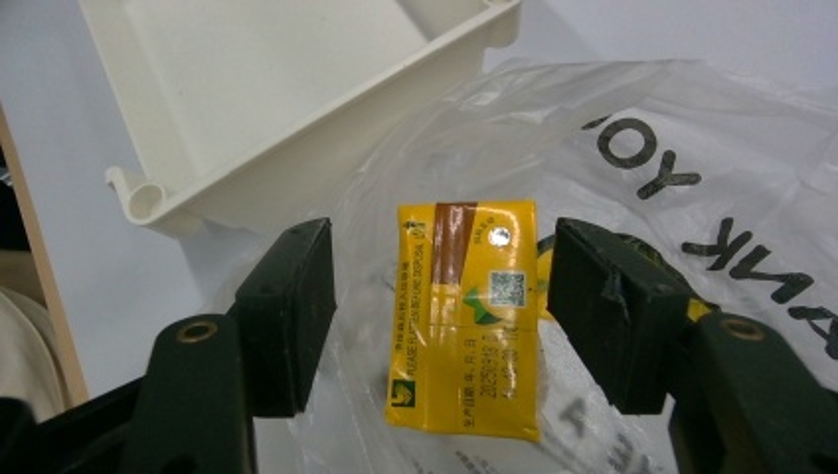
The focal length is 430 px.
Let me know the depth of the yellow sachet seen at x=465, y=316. 115mm
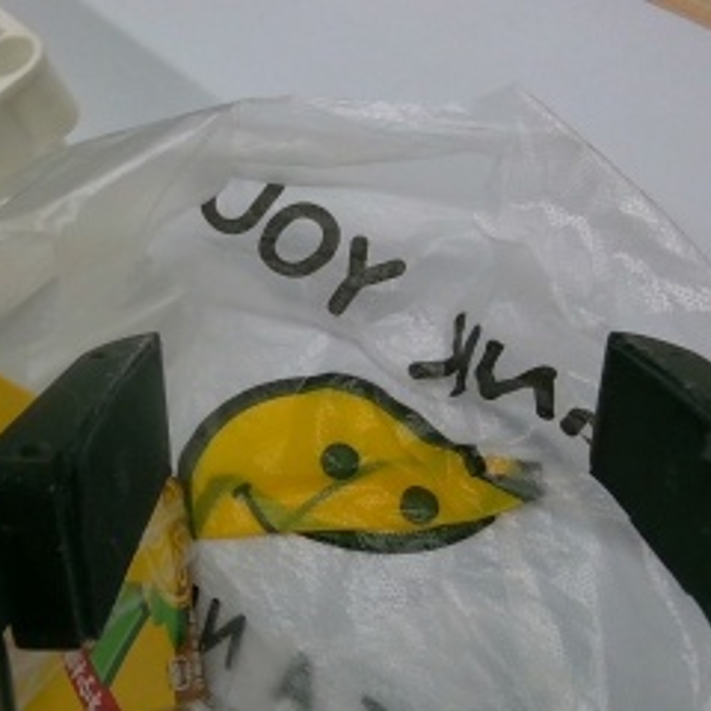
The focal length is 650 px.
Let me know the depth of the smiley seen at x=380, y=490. 193mm
